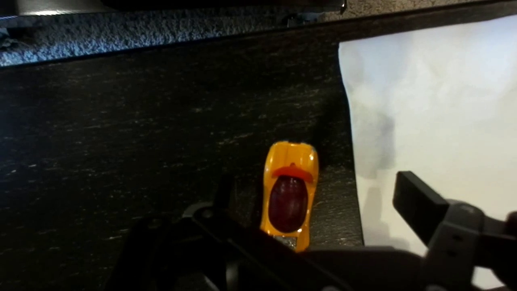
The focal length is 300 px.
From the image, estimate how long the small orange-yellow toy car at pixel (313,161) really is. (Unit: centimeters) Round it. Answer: That's around 5 centimeters.
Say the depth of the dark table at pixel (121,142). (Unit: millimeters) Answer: Approximately 178 millimeters.
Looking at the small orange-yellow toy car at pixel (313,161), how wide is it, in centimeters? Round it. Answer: About 3 centimeters, judging by the image.
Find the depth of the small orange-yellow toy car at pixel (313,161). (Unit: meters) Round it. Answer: 0.17 meters from the camera.
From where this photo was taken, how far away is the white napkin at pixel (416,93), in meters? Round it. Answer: Around 0.18 meters.
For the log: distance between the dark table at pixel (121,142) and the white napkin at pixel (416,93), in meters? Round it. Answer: roughly 0.18 meters
